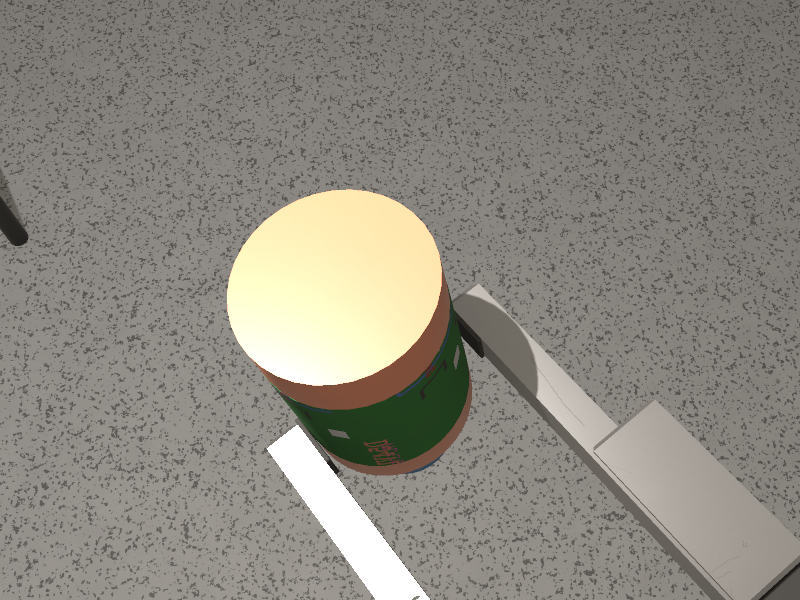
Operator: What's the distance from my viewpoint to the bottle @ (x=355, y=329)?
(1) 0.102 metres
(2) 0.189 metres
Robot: (2)
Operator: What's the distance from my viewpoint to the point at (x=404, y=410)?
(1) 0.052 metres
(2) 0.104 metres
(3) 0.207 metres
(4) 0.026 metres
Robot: (3)
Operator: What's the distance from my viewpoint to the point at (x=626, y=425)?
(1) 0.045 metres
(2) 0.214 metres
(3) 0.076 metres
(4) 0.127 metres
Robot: (2)
